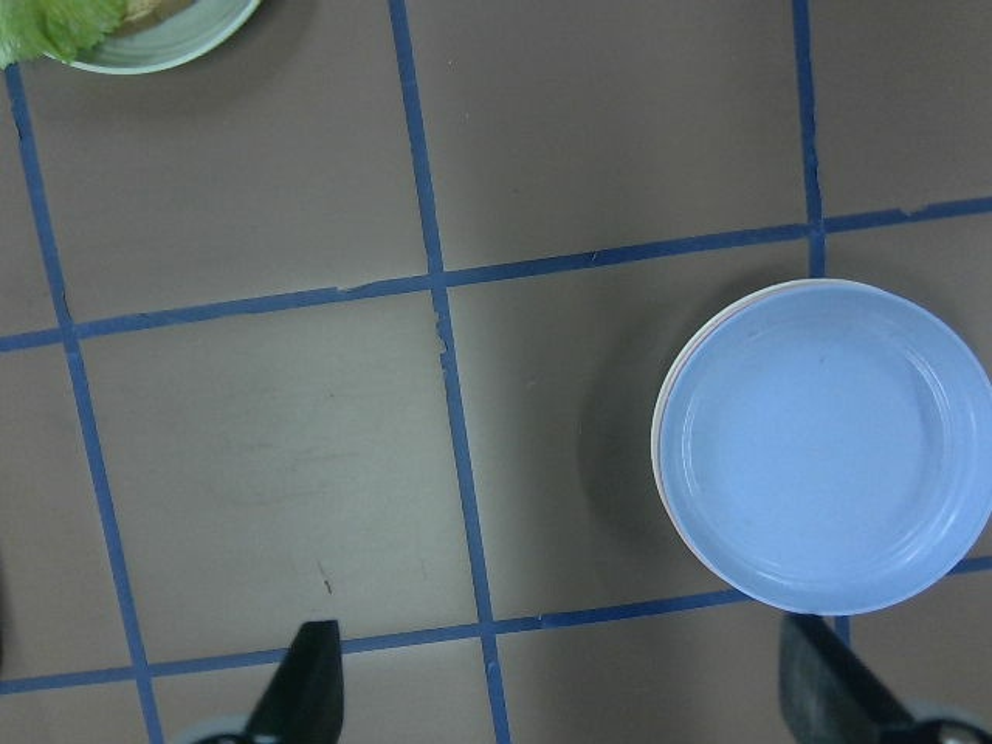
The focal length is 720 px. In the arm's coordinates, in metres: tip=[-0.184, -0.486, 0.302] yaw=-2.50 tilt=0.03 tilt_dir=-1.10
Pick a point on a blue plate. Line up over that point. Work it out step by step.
Blue plate: at (822, 437)
Where the gripper would land: (520, 420)
Gap right in the image ≈ 0.197 m
Gap up in the image ≈ -0.015 m
Image right, in the arm's axes = (cos(yaw), sin(yaw)) = (cos(-2.50), sin(-2.50)) = (-0.801, -0.598)
Image up, in the arm's axes = (-sin(yaw), cos(yaw)) = (0.598, -0.801)
Move = gap right · image right + gap up · image up = 0.197 · (-0.801, -0.598) + (-0.015) · (0.598, -0.801) = (-0.167, -0.106) m
New position = tip + move = (-0.184, -0.486) + (-0.167, -0.106) = (-0.351, -0.592) m
Length of the move = √((-0.167)² + (-0.106)²) = 0.198 m
Lined up before moving (within 0.02 m)? 0.198 ≥ 0.02, so no
